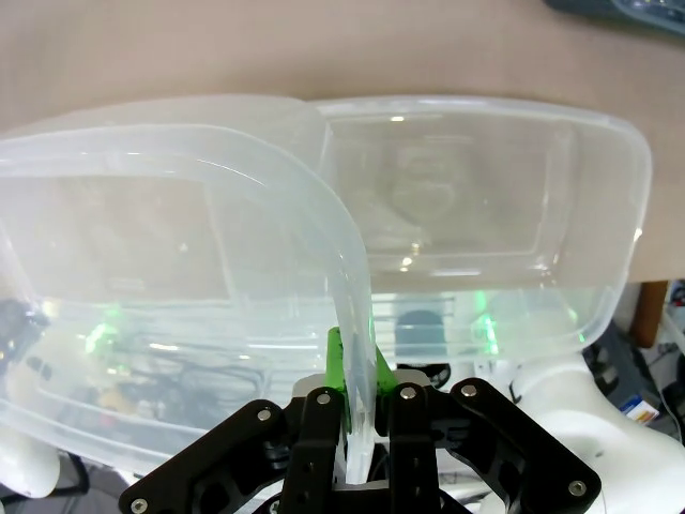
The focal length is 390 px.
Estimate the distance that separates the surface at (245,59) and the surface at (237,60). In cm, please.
0.8 centimetres
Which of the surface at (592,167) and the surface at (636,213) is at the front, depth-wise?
The surface at (636,213)
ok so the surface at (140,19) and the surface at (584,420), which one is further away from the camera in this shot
The surface at (584,420)
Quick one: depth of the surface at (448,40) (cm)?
27.4 centimetres
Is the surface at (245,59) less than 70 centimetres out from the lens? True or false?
True
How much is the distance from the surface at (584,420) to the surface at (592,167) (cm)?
26.5 centimetres
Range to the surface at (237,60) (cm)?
29.6 centimetres
